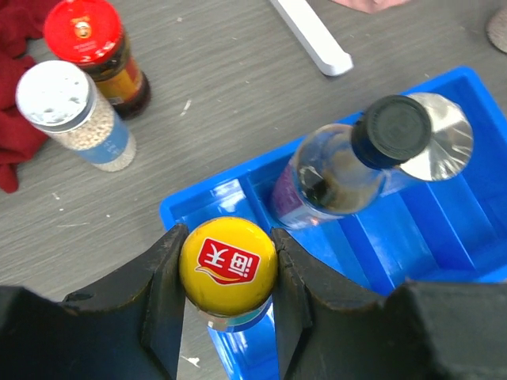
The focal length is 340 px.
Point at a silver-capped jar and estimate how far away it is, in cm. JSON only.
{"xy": [62, 103], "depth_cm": 26.5}
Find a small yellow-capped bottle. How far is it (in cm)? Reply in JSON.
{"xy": [227, 256], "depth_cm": 11.1}
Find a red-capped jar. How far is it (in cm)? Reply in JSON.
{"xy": [85, 36], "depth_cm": 28.9}
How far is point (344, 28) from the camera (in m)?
0.446
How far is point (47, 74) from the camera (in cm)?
26.8
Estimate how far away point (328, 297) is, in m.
0.071
